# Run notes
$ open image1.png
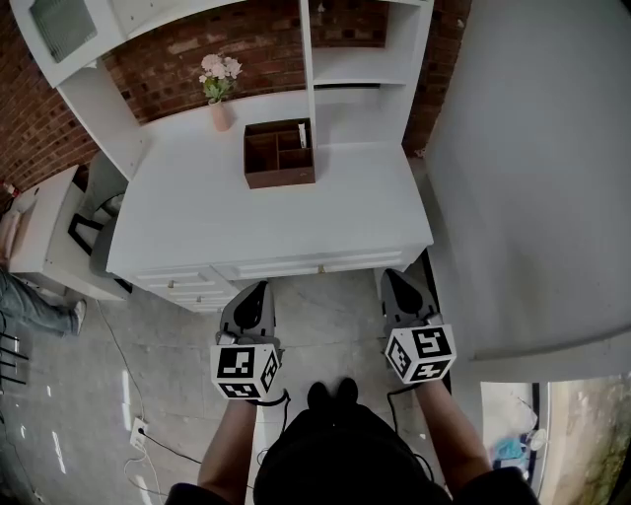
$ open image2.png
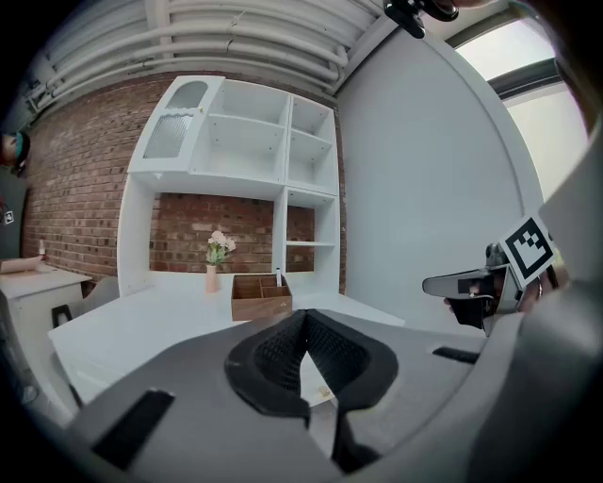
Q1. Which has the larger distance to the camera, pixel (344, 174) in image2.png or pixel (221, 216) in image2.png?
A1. Pixel (344, 174) in image2.png.

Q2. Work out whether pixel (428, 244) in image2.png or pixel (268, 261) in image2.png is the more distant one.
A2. Pixel (268, 261) in image2.png.

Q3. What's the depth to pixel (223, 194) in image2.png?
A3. 70.7 cm.

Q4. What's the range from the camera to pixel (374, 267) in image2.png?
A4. 86.4 cm.

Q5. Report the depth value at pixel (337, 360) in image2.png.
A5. 6.8 cm.

